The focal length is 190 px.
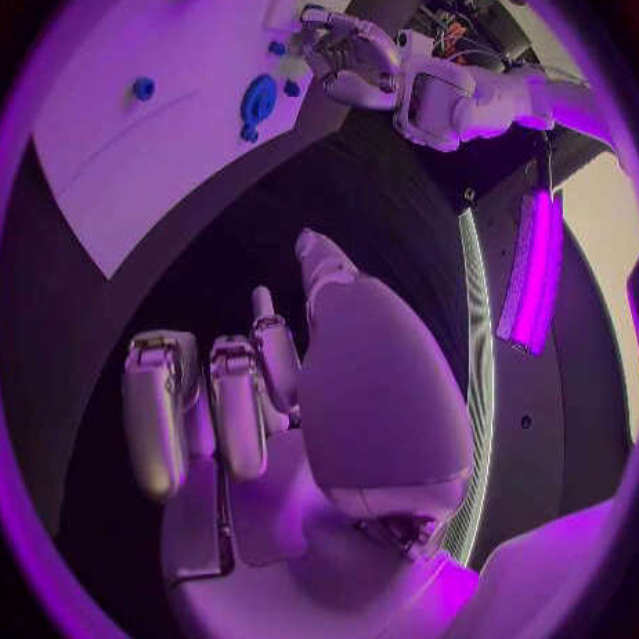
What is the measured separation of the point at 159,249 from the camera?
0.640 ft

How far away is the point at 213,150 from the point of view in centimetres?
17.7

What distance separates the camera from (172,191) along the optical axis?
0.156 m

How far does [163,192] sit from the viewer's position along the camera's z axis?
0.145 metres

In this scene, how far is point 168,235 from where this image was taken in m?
0.199

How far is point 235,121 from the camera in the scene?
0.568ft
